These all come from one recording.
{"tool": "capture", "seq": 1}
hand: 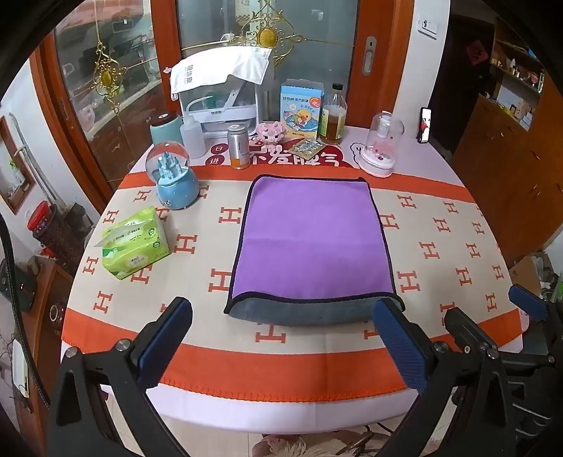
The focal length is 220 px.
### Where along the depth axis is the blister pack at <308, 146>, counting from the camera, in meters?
Approximately 0.60 meters.

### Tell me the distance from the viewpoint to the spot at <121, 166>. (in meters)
Its depth is about 0.98 meters.

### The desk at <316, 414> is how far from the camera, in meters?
It's roughly 0.23 meters from the lens.

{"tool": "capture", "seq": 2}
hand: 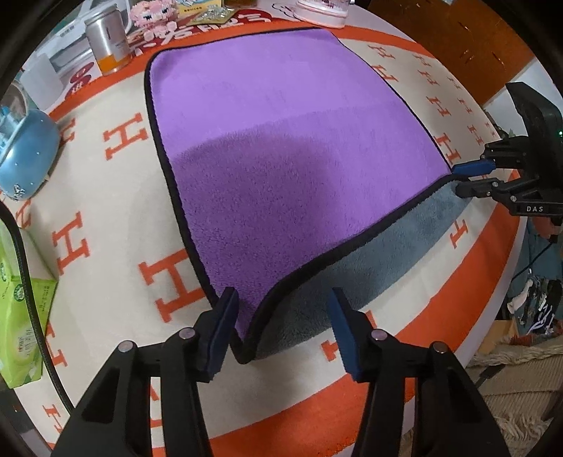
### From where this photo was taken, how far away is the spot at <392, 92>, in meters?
Looks like 0.21 meters.

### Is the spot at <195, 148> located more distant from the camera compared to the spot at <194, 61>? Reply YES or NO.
NO

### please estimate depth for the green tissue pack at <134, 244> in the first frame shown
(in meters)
0.33 meters or so.

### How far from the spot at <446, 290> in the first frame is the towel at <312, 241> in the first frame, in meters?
Straight line: 0.31 meters.

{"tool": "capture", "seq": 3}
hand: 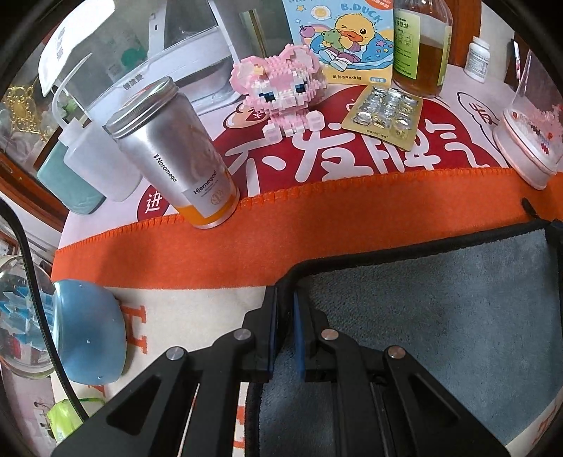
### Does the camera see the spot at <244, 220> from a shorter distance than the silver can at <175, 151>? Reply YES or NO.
NO

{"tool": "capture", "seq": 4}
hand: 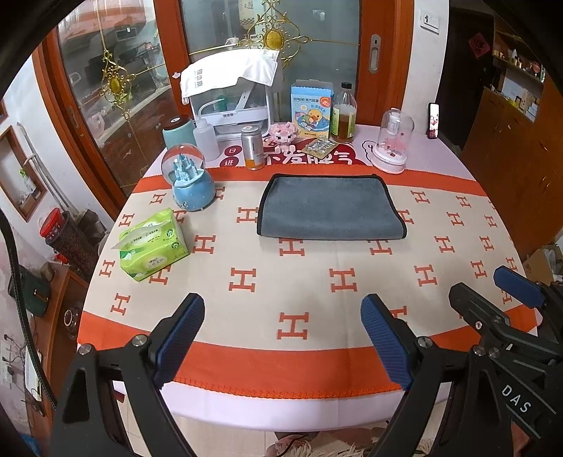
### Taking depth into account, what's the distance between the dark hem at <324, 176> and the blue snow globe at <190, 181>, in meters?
Estimated: 0.31 meters.

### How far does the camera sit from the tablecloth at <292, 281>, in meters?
Depth: 0.36 meters.

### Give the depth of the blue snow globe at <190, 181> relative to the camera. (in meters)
Looks like 0.42 meters.

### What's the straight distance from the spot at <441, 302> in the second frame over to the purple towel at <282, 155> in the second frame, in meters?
Roughly 0.20 meters in a straight line.

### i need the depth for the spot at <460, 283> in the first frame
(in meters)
Its depth is about 0.35 meters.

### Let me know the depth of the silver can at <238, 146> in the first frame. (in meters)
0.49 meters, roughly.

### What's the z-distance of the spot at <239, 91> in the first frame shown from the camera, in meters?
Somewhere near 0.51 meters.

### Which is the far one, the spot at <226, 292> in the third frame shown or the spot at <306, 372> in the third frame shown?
The spot at <226, 292> in the third frame shown is further.

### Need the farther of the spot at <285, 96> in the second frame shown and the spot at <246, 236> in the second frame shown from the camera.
The farther one is the spot at <285, 96> in the second frame shown.

